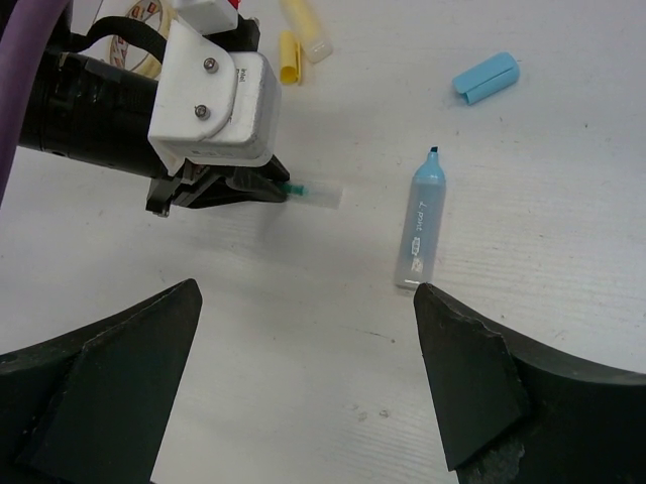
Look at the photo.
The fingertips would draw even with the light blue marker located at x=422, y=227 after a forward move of 100 millimetres.
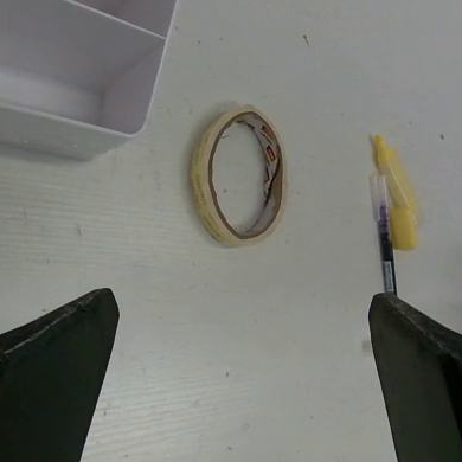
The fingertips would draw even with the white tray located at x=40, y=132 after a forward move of 118 millimetres.
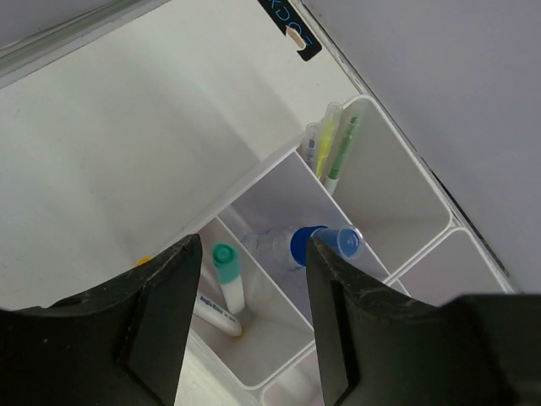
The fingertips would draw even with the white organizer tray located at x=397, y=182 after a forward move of 60 millimetres.
